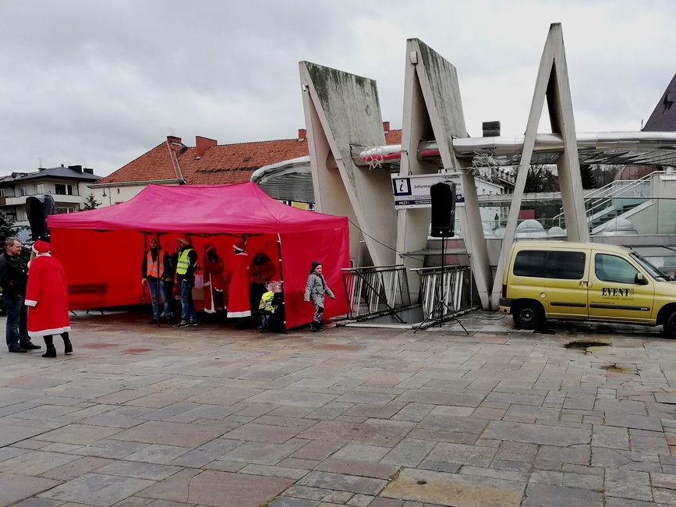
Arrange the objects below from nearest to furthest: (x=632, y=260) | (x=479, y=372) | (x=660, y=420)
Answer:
(x=660, y=420) < (x=479, y=372) < (x=632, y=260)

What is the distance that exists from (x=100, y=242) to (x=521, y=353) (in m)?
11.6

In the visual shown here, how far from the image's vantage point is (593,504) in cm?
422

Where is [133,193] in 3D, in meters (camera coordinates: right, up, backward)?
(-17.60, 5.14, -54.35)

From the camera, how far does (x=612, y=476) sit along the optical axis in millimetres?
4717

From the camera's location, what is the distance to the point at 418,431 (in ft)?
19.4

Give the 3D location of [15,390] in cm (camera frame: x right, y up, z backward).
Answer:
(-394, -167, -772)

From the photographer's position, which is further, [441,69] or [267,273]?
[441,69]

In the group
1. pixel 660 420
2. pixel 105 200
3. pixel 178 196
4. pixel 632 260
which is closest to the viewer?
pixel 660 420

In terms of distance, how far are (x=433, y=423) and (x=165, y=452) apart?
253 centimetres

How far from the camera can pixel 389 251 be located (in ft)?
64.9

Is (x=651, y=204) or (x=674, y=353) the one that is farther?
(x=651, y=204)

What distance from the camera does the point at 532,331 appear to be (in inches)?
497

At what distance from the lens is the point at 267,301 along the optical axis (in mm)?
12657

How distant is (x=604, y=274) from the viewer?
39.8 feet

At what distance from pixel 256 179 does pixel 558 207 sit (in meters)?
11.6

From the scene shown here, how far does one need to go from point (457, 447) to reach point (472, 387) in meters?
2.36

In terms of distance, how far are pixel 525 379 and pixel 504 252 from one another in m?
9.02

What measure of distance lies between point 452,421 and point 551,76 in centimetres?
1275

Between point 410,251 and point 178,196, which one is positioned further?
point 410,251

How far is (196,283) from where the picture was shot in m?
15.7

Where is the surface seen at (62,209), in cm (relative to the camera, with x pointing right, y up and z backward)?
(-3248, 520, -7454)

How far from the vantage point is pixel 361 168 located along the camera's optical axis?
19150 millimetres
